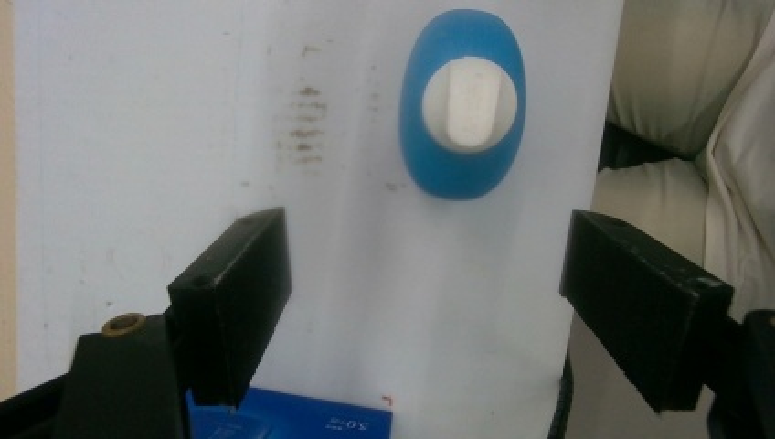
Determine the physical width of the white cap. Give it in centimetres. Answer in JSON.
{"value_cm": 3.2}
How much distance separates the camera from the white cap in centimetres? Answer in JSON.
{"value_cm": 13.0}
